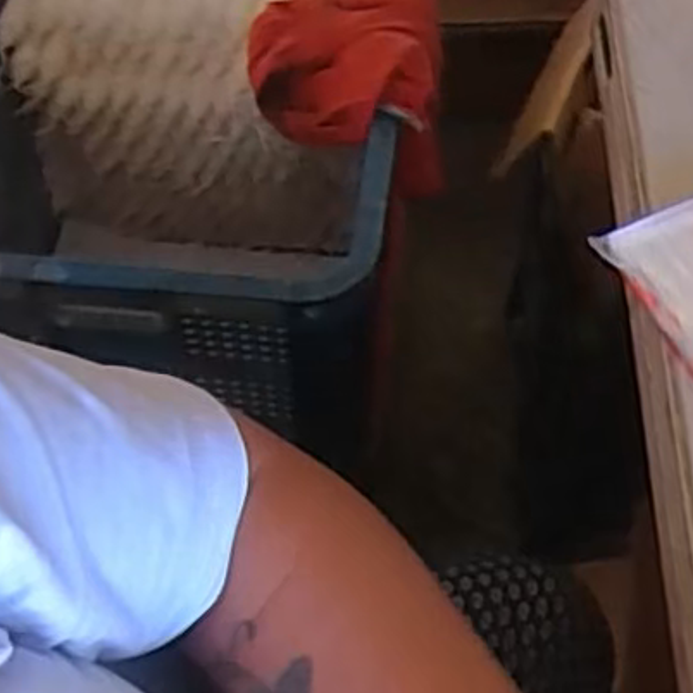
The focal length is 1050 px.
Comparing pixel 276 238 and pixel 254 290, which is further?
pixel 276 238

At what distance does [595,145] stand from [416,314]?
0.524 metres

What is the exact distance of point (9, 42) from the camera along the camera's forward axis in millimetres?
888

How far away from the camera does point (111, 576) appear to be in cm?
31.5

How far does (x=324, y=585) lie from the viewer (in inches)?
14.58

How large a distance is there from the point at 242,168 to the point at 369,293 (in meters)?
0.281

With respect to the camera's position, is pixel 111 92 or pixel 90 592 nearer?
pixel 90 592

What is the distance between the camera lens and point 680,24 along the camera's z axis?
58.8 centimetres

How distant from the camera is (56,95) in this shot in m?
0.895

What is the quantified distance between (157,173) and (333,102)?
0.752 ft

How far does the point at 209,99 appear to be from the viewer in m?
0.894

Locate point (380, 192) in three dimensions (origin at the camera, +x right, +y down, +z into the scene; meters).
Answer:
(0.023, -0.105, 0.712)

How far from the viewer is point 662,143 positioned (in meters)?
0.538

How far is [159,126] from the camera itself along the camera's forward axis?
919 millimetres

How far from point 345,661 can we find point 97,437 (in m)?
0.116

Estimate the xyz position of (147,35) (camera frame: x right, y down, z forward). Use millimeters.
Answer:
(-169, -265, 893)

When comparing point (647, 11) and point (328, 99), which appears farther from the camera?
point (328, 99)

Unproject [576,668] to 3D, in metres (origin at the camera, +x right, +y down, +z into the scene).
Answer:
(0.130, 0.181, 0.595)

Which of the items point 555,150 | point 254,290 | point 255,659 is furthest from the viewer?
point 555,150

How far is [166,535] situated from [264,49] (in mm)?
583

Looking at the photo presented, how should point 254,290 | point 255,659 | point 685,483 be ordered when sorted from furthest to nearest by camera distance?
point 254,290 → point 685,483 → point 255,659

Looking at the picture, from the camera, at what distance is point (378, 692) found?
358 mm

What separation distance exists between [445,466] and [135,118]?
549 millimetres
